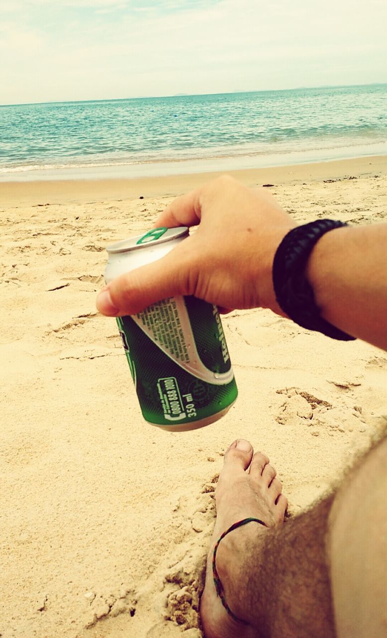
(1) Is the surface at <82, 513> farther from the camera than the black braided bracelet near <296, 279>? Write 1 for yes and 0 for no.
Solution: 1
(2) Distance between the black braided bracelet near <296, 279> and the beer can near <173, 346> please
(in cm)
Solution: 9.3 centimeters
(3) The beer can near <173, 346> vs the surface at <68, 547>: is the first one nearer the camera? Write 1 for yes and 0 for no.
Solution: 1
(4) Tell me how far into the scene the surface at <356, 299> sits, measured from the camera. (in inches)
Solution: 15.6 inches
